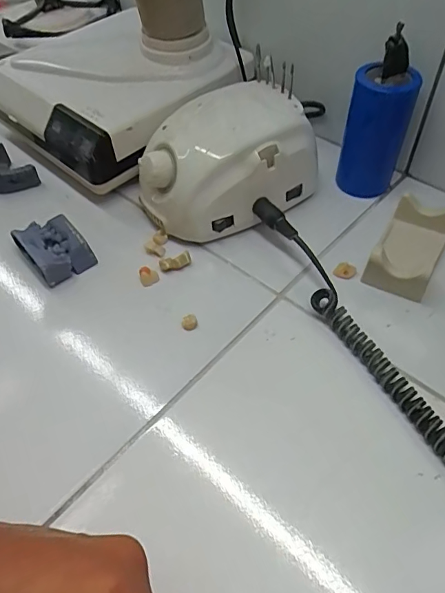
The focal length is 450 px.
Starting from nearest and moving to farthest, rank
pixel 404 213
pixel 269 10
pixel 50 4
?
1. pixel 404 213
2. pixel 269 10
3. pixel 50 4

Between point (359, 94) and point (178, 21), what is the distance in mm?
170

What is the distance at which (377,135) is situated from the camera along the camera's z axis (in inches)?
14.74

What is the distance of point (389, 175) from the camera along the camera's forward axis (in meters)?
0.404

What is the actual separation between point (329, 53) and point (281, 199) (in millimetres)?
159

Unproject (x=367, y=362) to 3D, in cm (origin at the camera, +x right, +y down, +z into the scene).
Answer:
(9.9, 4.5, 31.0)

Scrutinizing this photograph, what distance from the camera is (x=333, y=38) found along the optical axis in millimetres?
419

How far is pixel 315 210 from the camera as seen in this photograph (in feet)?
1.331

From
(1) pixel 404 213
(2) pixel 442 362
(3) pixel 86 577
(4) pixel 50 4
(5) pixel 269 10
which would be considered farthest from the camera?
(4) pixel 50 4

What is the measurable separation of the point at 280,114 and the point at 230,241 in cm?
11.0

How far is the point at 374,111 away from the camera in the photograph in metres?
0.361

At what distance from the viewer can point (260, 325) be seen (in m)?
0.334

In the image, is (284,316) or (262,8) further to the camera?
(262,8)

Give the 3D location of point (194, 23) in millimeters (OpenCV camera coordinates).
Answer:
(-25, -243, 404)

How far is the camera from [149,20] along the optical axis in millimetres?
392

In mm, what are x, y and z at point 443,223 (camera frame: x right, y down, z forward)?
(178, -59, 365)

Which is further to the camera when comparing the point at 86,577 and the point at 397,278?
the point at 397,278

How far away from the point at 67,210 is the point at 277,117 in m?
0.218

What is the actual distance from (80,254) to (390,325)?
245 millimetres

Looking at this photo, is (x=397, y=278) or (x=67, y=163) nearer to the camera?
(x=397, y=278)

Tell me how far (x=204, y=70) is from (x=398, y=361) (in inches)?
12.37

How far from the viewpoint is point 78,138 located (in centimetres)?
38.9

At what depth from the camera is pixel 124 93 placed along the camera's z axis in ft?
1.391
